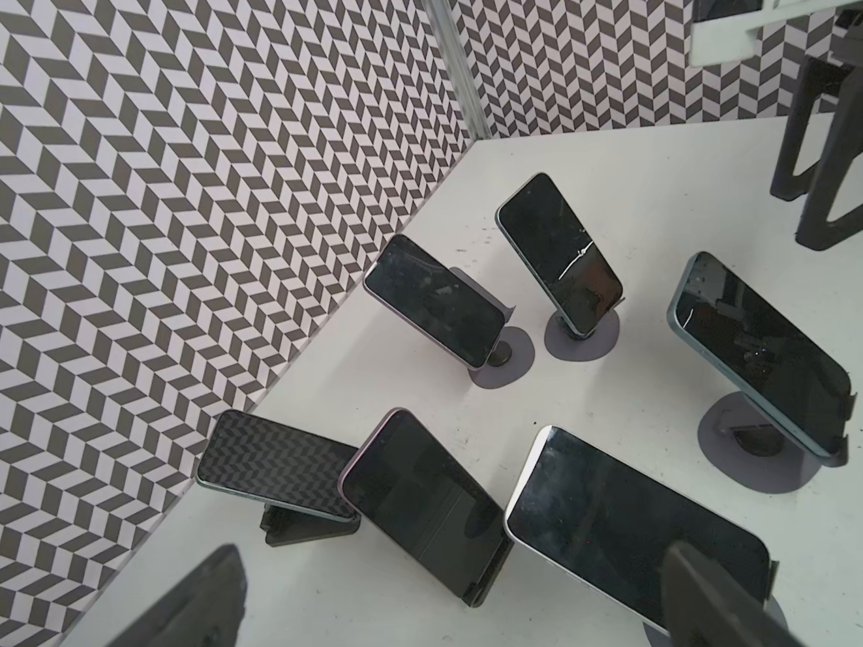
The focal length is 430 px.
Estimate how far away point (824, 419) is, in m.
0.302
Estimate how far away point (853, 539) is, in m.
0.302
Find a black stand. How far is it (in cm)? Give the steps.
Pixel: (291, 527)
Edges: (259, 524), (351, 534)
Apparent span = √((351 − 259)² + (534 − 524)²) = 93 px
True span ≈ 10.3 cm
Distance from the camera = focal length × true span / apparent span = 430 × 10.3 / 93 = 47.6 cm
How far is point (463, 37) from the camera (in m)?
0.846
